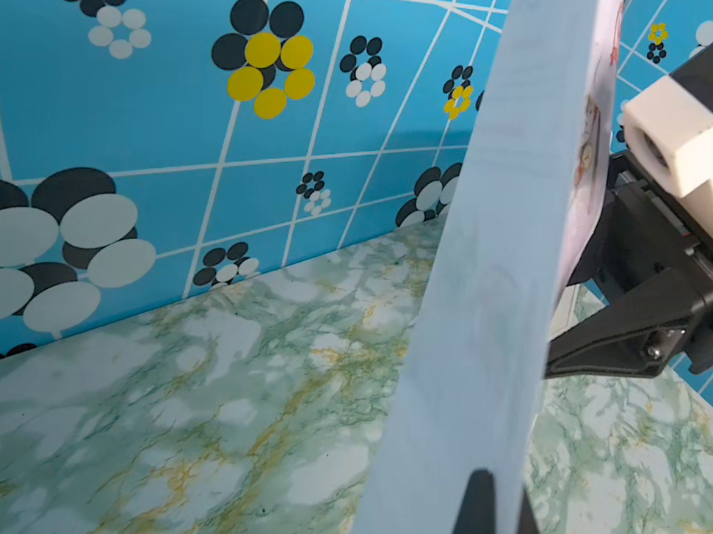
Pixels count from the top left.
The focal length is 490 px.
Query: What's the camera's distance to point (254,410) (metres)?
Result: 0.554 m
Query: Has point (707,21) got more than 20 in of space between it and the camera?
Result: yes
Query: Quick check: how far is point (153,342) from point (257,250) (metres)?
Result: 0.139 m
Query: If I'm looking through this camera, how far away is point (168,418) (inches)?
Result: 20.9 in
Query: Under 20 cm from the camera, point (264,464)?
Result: no
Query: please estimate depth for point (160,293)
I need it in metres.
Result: 0.602 m
